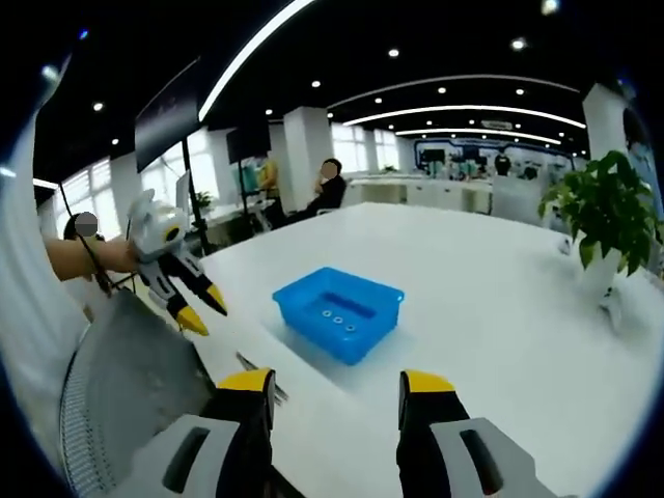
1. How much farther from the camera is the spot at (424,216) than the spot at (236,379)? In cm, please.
Around 83.4 centimetres.
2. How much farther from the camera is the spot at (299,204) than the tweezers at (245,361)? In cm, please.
Around 407.0 centimetres.
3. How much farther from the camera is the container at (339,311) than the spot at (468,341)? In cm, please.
Around 10.5 centimetres.
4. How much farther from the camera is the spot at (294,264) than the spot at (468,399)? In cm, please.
Around 40.0 centimetres.
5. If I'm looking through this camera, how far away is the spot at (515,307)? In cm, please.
Around 28.8 centimetres.
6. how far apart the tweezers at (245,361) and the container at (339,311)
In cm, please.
Around 17.2 centimetres.
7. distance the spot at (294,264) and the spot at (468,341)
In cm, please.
Around 45.1 centimetres.
